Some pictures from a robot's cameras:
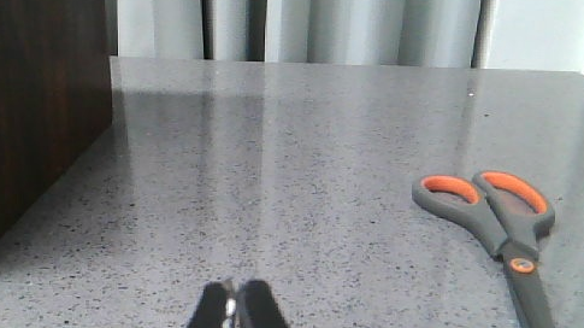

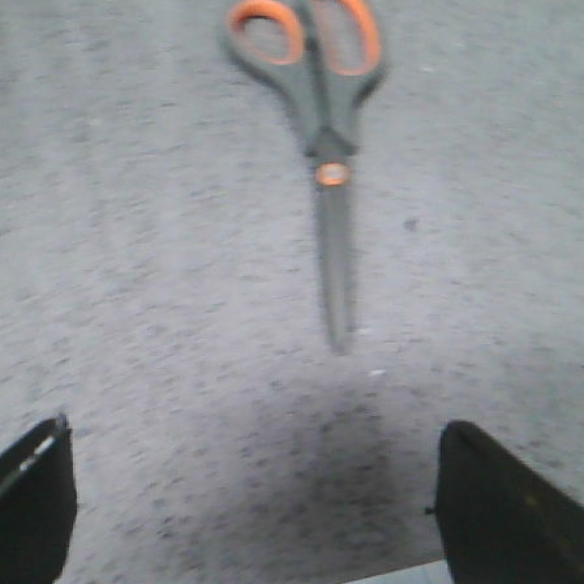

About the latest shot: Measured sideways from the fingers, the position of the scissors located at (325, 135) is 3.0 centimeters to the right.
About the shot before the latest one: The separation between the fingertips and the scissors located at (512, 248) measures 24.3 centimeters.
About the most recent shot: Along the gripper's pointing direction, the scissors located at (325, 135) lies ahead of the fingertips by 20.0 centimeters.
